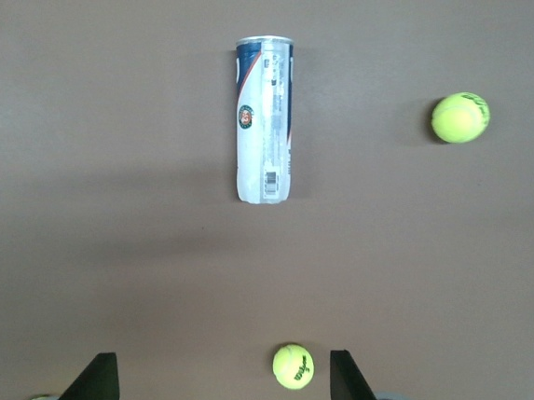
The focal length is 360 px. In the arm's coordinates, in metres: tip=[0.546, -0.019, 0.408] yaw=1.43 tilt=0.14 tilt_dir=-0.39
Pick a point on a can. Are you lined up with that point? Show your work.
Can: at (266, 56)
Where the gripper would land: (247, 198)
Gap right in the picture ≈ 0.028 m
Gap up in the picture ≈ 0.189 m
Picture right, in the arm's axes = (cos(yaw), sin(yaw)) = (cos(1.43), sin(1.43)) = (0.140, 0.990)
Picture up, in the arm's axes = (-sin(yaw), cos(yaw)) = (-0.990, 0.140)
Move = gap right × picture right + gap up × picture up = 0.028 × (0.140, 0.990) + 0.189 × (-0.990, 0.140) = (-0.183, 0.054) m
New position = tip + move = (0.546, -0.019) + (-0.183, 0.054) = (0.363, 0.035) m
Distance to move = √((-0.183)² + 0.054²) = 0.191 m
Lined up (within 0.02 m)? 0.191 ≥ 0.02, so no
